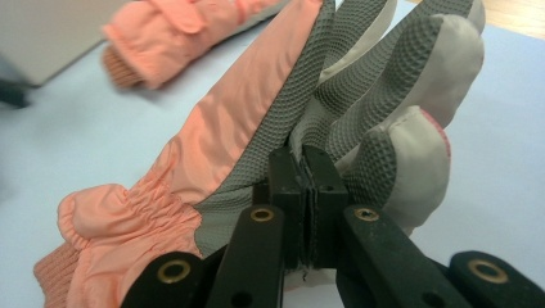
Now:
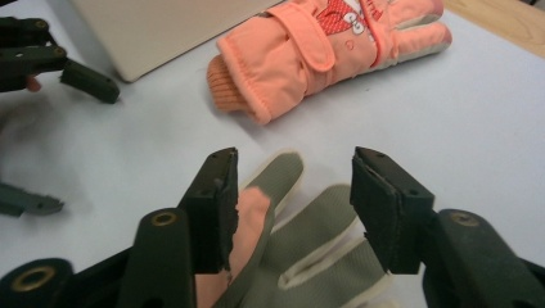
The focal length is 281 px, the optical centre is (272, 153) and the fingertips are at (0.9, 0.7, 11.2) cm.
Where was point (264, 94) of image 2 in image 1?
[147, 61]
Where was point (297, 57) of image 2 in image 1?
[170, 26]
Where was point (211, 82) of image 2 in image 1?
[107, 66]
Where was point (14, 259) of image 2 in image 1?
out of view
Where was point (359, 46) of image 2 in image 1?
[221, 8]
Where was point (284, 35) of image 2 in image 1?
[155, 10]
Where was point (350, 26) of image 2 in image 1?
out of view
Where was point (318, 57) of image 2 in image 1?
[187, 22]
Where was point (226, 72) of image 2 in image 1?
[115, 52]
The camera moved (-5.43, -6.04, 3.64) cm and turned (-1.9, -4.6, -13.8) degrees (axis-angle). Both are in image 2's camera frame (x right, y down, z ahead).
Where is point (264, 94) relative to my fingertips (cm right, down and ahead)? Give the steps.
Same point in image 1: (147, 61)
Lens distortion: small
Without the rotation = (147, 61) rotated by (1.9, 4.6, 13.8) degrees = (197, 29)
Disparity in x = 197 - 264 = -67 px
Pixels from centre = 197 - 272 = -75 px
Depth = (focal length · move right - pixels from centre · move ahead) / disparity = (281 · (-5.43) - (-75) · 3.64) / (-67) = (-1525.83 - (-273)) / (-67) = -1252.83 / (-67) = 18.7 cm
Right of the camera = (x - centre x) · depth / focal length = (264 - 272) · 18.7 / 281 = -0.5 cm
Down from the camera = (y - centre y) · depth / focal length = (94 - 153) · 18.7 / 281 = -3.9 cm
From the fingertips = (right, down, depth) - fingertips = (-0.5, -3.9, 18.7) - (0.9, 0.7, 11.2) = (-1.4, -4.6, 7.5) cm
Would closing now pinch that exact spot? no
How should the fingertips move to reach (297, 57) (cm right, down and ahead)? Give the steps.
Same point in image 1: (170, 26)
Lens distortion: small
Without the rotation = (170, 26) rotated by (1.9, 4.6, 13.8) degrees = (227, -1)
Disparity in x = 227 - 297 = -70 px
Pixels from centre = 227 - 272 = -45 px
Depth = (focal length · move right - pixels from centre · move ahead) / disparity = (281 · (-5.43) - (-45) · 3.64) / (-70) = (-1525.83 - (-163.8)) / (-70) = -1362.03 / (-70) = 19.5 cm
Right of the camera = (x - centre x) · depth / focal length = (297 - 272) · 19.5 / 281 = 1.7 cm
Down from the camera = (y - centre y) · depth / focal length = (57 - 153) · 19.5 / 281 = -6.7 cm
From the fingertips = (right, down, depth) - fingertips = (1.7, -6.7, 19.5) - (0.9, 0.7, 11.2) = (0.8, -7.4, 8.3) cm
Would closing now pinch that exact spot? no
